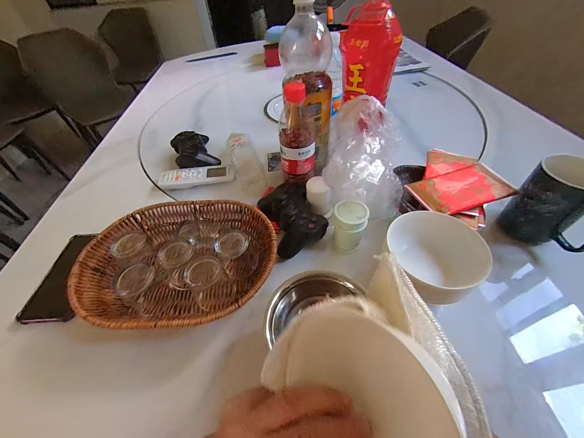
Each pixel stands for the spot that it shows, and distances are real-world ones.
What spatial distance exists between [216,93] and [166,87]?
0.872ft

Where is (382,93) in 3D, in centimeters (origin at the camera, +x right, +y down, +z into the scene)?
(15.5, -21.5, 42.5)

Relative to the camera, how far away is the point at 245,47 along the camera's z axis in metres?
1.323

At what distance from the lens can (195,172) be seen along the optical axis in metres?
0.552

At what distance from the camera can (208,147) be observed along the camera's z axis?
0.677 m

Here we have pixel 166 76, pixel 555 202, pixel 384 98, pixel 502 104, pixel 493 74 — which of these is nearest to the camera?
pixel 555 202

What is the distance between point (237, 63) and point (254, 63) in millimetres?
86

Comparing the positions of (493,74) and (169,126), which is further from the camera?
(493,74)

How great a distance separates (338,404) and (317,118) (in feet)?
1.378

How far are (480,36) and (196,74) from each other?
1342 mm

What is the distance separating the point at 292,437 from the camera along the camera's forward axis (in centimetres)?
15.5

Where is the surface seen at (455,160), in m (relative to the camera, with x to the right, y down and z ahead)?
(0.284, -0.102, 0.431)

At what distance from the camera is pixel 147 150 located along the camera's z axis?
68.5cm

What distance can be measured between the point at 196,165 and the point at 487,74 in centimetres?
182.7

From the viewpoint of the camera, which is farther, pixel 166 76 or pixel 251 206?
pixel 166 76

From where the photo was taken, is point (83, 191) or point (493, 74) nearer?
point (83, 191)

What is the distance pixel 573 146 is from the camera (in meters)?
0.566

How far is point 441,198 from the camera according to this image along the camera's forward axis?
0.361 m

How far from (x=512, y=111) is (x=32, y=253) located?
1.212 m

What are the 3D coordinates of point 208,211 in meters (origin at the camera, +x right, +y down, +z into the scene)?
(-0.142, -0.013, 0.424)

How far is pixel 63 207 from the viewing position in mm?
552

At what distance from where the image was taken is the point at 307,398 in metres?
0.167

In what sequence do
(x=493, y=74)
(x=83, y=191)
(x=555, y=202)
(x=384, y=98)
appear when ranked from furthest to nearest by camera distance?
1. (x=493, y=74)
2. (x=83, y=191)
3. (x=384, y=98)
4. (x=555, y=202)
